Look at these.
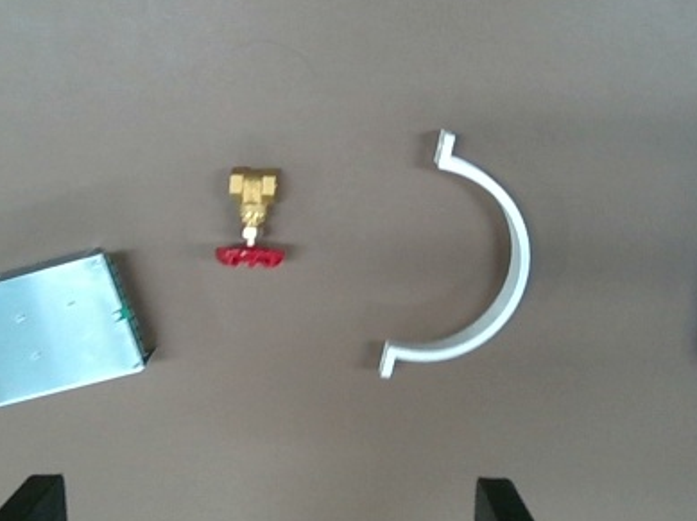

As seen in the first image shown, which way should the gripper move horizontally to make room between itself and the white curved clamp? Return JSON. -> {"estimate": "left"}
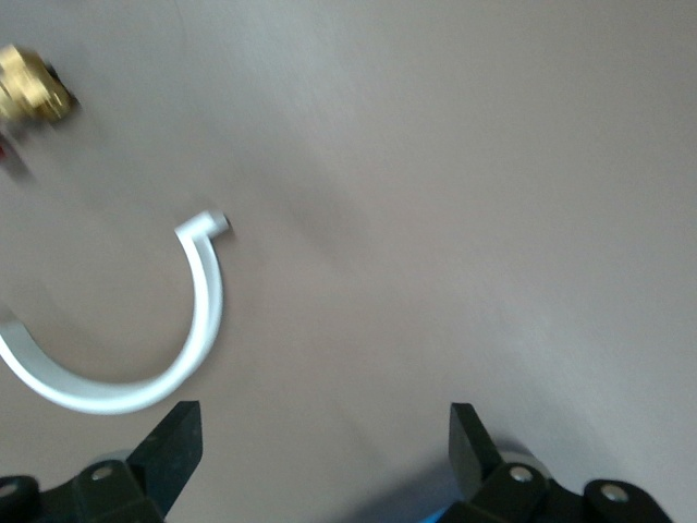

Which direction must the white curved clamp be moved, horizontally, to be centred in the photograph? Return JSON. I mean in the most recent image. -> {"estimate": "right"}
